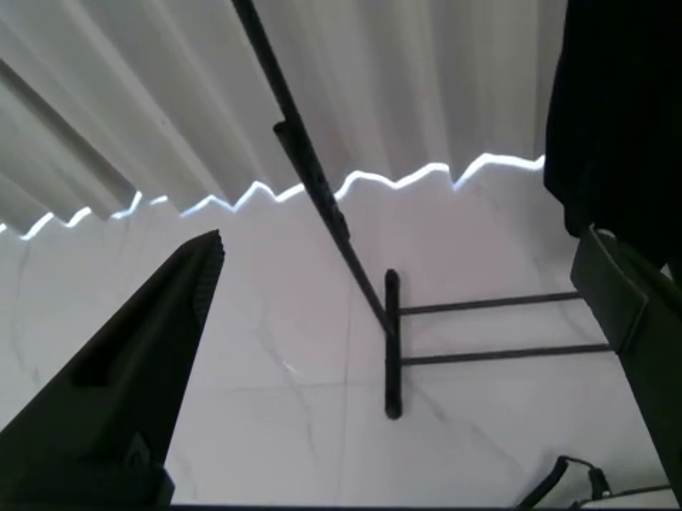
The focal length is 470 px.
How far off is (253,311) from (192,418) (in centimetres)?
33.3

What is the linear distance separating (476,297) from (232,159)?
0.864 m

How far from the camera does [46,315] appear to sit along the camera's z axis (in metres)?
1.597

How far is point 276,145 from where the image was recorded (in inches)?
55.75

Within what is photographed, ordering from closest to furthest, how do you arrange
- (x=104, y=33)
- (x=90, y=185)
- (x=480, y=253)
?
(x=104, y=33), (x=480, y=253), (x=90, y=185)

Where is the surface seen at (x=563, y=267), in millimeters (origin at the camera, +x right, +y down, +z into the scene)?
(591, 33, 1193)

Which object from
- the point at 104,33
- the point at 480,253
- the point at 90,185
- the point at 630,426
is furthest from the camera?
the point at 90,185

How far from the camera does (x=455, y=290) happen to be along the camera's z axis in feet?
4.100

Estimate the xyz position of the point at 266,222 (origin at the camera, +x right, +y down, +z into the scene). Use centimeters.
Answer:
(-24.5, -10.9, 153.4)

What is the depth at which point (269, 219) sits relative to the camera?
1537mm

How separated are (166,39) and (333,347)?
2.916ft

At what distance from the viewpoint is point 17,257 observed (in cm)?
177.3

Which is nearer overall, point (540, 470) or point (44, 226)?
point (540, 470)

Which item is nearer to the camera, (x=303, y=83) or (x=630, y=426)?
(x=630, y=426)

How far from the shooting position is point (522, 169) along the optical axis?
137.3 centimetres

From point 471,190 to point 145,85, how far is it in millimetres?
955

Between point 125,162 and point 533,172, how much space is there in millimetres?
1287

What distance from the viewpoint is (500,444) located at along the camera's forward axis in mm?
1021

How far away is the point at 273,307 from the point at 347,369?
306mm

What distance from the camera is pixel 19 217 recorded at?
1.792 metres

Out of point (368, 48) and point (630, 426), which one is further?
point (368, 48)

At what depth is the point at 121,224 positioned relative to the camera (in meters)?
1.719

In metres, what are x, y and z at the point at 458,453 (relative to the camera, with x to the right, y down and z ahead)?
(0.269, 0.455, 1.036)
